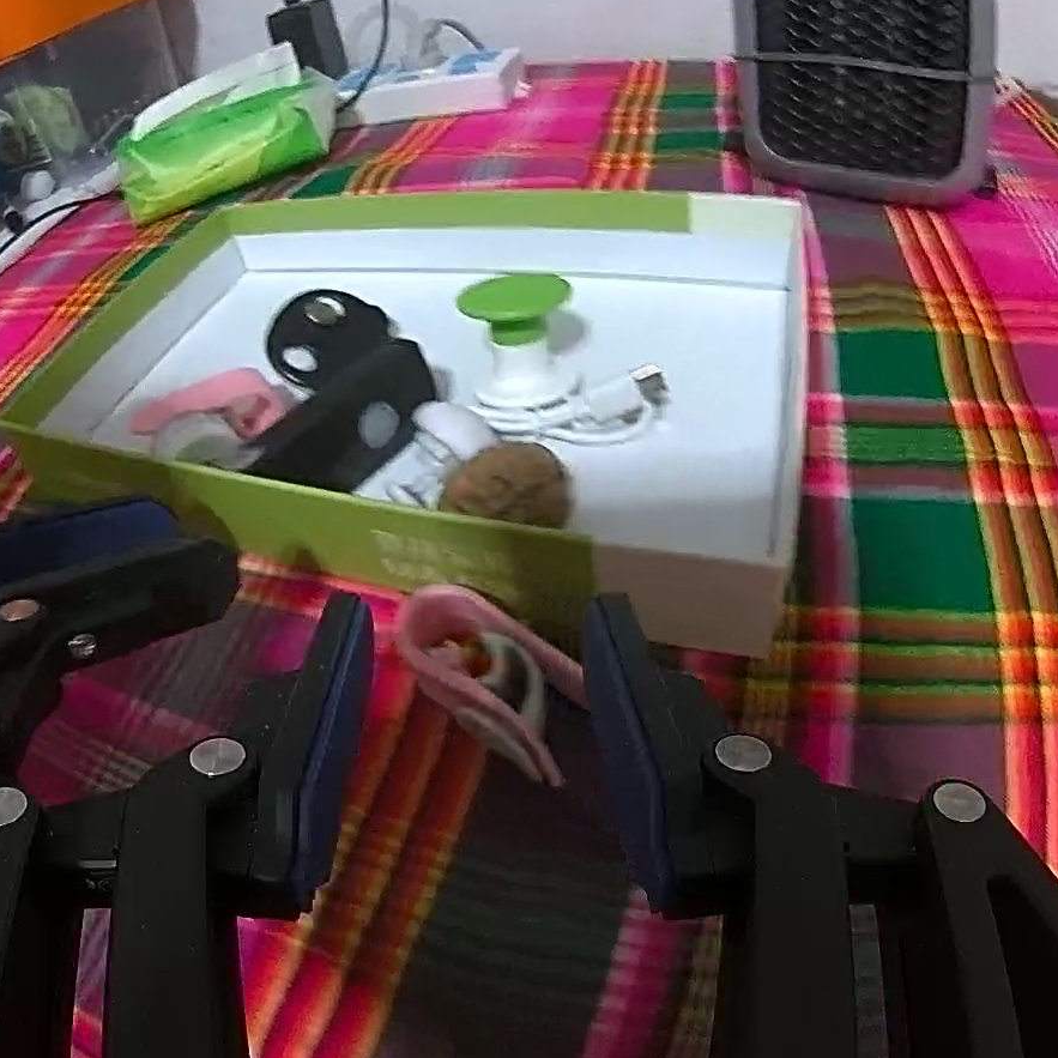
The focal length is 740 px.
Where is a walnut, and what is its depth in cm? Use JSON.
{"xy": [513, 485], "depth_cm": 16.4}
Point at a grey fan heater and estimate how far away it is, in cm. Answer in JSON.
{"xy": [866, 46], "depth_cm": 24.0}
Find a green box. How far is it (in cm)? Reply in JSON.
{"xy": [285, 519], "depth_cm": 17.2}
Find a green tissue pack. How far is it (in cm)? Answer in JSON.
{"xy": [225, 135], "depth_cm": 41.3}
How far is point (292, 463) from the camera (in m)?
0.186
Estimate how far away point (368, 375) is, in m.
0.201
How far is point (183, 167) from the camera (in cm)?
41.3
